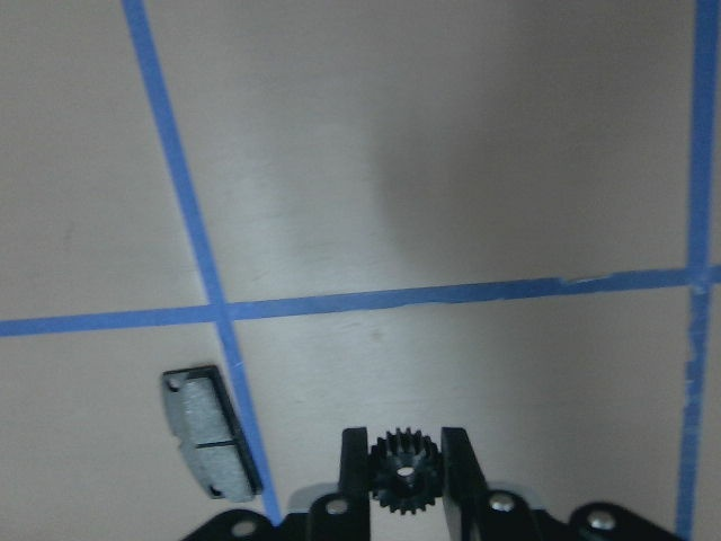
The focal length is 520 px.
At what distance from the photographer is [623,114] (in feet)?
0.752

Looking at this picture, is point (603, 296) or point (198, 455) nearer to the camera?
point (603, 296)

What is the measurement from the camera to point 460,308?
10.53 inches

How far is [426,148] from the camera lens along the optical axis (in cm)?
24.2

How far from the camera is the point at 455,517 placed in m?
0.108

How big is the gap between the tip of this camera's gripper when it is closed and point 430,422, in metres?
0.137

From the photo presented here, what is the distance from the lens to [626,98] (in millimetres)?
227

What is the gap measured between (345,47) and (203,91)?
0.069m

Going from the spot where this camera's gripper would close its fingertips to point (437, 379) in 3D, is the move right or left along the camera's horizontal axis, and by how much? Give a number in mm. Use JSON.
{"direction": "right", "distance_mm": 28}

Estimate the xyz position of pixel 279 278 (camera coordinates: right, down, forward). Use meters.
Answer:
(-0.043, 0.003, 0.271)

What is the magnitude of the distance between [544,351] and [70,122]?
0.263 metres

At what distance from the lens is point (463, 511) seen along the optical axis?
11.5 centimetres

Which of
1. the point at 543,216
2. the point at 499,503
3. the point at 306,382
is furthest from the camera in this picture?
the point at 306,382

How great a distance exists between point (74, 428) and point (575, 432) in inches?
11.57

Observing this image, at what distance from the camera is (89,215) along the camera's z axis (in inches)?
10.61

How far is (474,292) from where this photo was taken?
10.38 inches

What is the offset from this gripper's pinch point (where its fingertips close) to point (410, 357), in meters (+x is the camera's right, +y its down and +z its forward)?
(0.013, -0.012, 0.119)

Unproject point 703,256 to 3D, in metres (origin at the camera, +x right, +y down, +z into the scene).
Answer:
(0.161, -0.008, 0.247)

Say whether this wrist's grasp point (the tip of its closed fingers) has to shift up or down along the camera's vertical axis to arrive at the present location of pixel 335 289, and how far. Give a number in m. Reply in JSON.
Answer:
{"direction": "up", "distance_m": 0.049}

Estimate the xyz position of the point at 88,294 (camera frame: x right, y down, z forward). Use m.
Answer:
(-0.150, 0.012, 0.285)

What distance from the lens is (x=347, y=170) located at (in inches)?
9.80

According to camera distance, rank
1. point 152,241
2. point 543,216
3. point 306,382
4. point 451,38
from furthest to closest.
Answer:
point 306,382, point 152,241, point 543,216, point 451,38

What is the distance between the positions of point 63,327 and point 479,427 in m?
0.240

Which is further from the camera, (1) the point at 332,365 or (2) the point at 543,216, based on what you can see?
(1) the point at 332,365

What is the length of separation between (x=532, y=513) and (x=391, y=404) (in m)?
0.185

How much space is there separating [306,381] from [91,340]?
0.407ft
